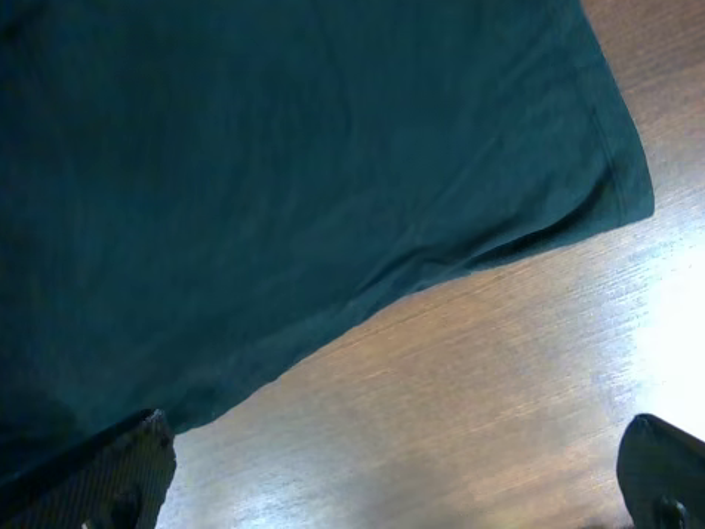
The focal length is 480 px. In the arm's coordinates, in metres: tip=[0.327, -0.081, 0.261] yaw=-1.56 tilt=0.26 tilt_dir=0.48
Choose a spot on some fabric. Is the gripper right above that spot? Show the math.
Fabric: pixel (227, 165)
Spot straight below the gripper: (441, 238)
Offset right in the picture ≈ -0.163 m
Offset up in the picture ≈ 0.053 m
Picture right, in the arm's axes = (cos(yaw), sin(yaw)) = (cos(-1.56), sin(-1.56)) = (0.011, -1.000)
Picture up, in the arm's axes = (-sin(yaw), cos(yaw)) = (1.000, 0.011)
Move = offset right * picture right + offset up * picture up = -0.163 * (0.011, -1.000) + 0.053 * (1.000, 0.011) = (0.051, 0.164) m
New position = tip + move = (0.327, -0.081) + (0.051, 0.164) = (0.378, 0.083) m
Distance to move = sqrt(0.051^2 + 0.164^2) = 0.172 m
Lined up (within 0.02 m)? 0.172 >= 0.02, so no
